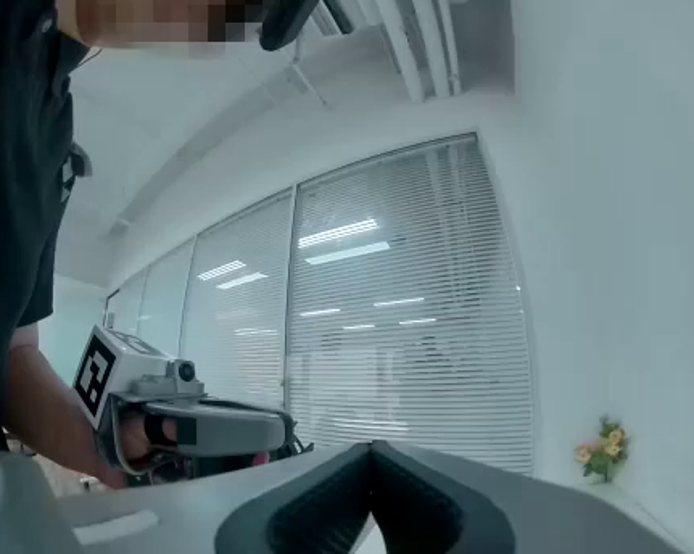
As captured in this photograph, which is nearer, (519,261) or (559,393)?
(559,393)

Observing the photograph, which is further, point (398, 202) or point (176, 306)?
point (176, 306)

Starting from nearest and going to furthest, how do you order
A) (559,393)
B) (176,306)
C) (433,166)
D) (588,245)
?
(559,393) < (588,245) < (433,166) < (176,306)

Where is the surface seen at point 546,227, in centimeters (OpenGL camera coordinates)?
(79.2, 22.9, -81.1)

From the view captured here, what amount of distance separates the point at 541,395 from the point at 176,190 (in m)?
3.804

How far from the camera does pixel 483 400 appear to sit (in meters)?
0.743

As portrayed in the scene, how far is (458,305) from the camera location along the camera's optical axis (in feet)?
2.982

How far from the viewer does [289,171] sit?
1668 millimetres

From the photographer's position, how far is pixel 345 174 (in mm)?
1434

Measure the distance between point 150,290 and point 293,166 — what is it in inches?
82.33

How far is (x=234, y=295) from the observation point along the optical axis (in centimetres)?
154.7

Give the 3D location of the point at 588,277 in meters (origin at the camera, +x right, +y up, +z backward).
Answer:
(0.895, 0.037, -0.674)

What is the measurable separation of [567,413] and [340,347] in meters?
0.964

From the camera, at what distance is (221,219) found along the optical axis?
1901 millimetres

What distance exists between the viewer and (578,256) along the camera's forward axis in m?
0.714

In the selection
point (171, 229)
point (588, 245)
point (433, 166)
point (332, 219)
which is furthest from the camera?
point (171, 229)

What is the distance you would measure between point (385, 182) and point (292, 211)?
1.929ft

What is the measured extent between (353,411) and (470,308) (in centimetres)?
66.6

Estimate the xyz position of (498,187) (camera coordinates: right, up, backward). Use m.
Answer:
(0.661, 0.422, -0.967)

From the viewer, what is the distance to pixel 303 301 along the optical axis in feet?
4.154

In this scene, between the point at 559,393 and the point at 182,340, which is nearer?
the point at 559,393

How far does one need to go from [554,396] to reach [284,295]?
132.4cm

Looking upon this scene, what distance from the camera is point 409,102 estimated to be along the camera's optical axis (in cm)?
139.2
